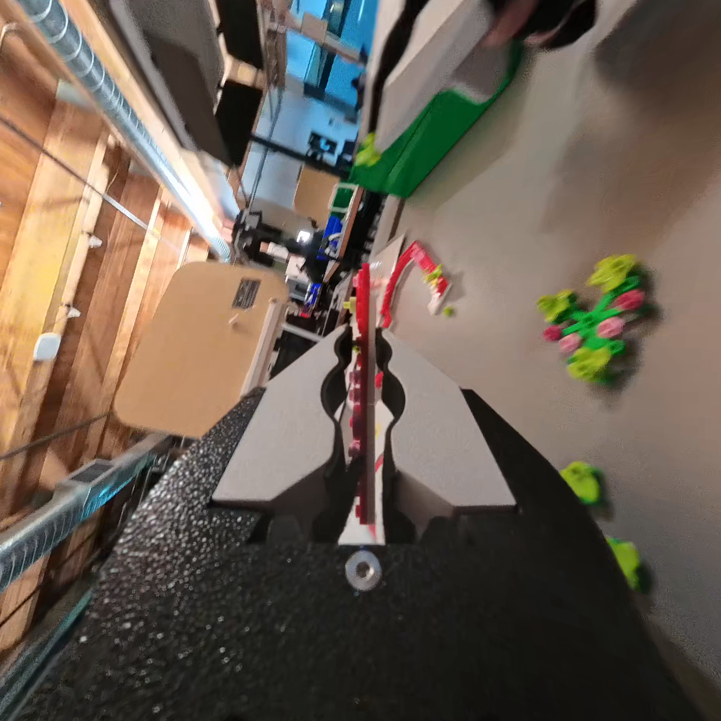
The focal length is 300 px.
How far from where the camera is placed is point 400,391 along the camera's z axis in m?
0.096

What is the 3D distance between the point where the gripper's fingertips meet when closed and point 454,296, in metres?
0.142

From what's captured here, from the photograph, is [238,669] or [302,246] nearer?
[238,669]

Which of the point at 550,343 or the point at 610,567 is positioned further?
the point at 550,343

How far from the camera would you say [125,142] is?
2.751 meters

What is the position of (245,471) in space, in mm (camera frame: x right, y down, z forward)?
(-26, 26, 70)

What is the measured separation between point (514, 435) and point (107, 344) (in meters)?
5.193

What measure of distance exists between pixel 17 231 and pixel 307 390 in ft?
13.699

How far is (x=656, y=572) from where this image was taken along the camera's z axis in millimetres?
91

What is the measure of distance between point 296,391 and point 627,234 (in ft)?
0.499

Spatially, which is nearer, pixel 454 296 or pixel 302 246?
pixel 454 296

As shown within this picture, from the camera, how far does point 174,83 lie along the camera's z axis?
1.427ft

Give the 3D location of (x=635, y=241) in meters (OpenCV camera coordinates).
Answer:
(0.114, -0.049, 0.125)

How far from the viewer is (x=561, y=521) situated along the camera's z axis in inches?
2.39

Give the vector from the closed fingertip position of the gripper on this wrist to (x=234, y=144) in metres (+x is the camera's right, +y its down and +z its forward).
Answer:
(-0.258, -0.424, 0.464)

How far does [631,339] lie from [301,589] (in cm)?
13.9

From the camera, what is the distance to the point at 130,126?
257.4cm

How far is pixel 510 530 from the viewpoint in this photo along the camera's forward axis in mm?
59

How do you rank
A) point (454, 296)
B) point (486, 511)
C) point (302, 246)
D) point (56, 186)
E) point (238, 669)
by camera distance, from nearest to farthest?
point (238, 669)
point (486, 511)
point (454, 296)
point (302, 246)
point (56, 186)

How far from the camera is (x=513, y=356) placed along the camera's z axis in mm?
174

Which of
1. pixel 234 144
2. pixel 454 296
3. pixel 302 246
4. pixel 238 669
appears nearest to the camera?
pixel 238 669

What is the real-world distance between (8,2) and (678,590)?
3163 mm

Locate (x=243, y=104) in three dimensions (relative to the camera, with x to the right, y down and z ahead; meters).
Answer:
(-0.239, -0.525, 0.619)

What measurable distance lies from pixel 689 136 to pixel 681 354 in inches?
3.46

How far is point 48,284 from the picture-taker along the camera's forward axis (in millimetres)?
2795

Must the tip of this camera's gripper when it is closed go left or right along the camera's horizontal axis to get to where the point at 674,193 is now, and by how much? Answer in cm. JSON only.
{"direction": "right", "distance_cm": 12.0}

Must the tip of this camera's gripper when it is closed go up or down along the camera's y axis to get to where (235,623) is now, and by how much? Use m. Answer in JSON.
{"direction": "down", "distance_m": 0.053}
